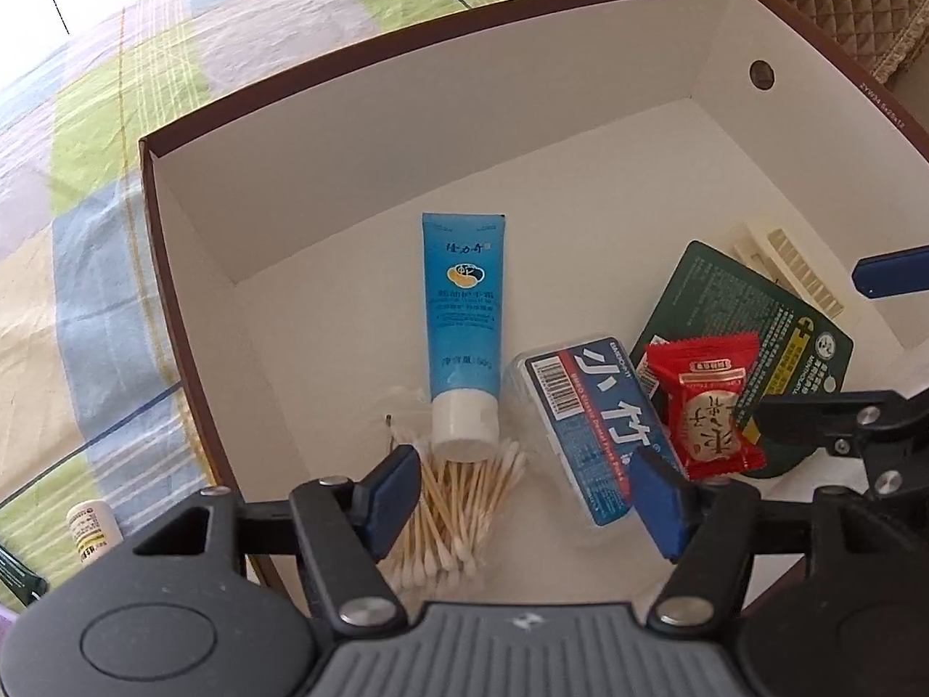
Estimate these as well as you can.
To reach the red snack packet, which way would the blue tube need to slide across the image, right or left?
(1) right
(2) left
1
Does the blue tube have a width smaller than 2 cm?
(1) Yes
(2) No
2
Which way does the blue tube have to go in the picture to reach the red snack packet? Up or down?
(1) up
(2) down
2
